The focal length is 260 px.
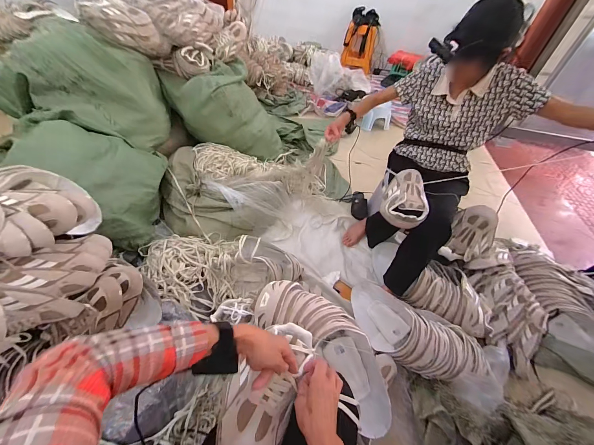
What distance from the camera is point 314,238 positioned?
1242 mm

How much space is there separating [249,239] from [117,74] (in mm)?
879

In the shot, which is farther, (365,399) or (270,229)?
(270,229)

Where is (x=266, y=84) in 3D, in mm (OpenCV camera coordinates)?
(-264, -1198, 2252)

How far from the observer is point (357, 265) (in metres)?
1.211

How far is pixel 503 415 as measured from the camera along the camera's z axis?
764 mm

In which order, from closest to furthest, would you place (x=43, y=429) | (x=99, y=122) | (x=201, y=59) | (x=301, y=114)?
(x=43, y=429) < (x=99, y=122) < (x=201, y=59) < (x=301, y=114)

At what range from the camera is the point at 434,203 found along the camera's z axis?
1003 mm

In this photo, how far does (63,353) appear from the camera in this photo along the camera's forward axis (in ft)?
0.874

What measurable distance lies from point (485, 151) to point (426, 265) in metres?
1.535

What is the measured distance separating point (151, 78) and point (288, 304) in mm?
1263

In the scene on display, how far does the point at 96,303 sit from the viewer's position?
0.665 m

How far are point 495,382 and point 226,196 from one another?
1.191 m

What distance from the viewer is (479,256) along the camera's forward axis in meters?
1.099

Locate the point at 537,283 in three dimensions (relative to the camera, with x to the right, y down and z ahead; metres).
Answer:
(1.026, 0.259, 1.108)

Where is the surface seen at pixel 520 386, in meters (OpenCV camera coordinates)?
(0.810, 0.596, 0.941)

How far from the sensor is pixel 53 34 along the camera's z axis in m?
0.982

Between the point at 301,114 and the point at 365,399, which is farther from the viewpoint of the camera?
the point at 301,114

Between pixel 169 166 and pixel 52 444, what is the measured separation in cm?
120.5

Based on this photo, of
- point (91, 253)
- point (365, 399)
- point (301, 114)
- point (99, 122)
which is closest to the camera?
point (365, 399)

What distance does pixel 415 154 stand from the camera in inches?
45.99

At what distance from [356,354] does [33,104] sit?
1483 mm

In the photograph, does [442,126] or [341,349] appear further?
[442,126]
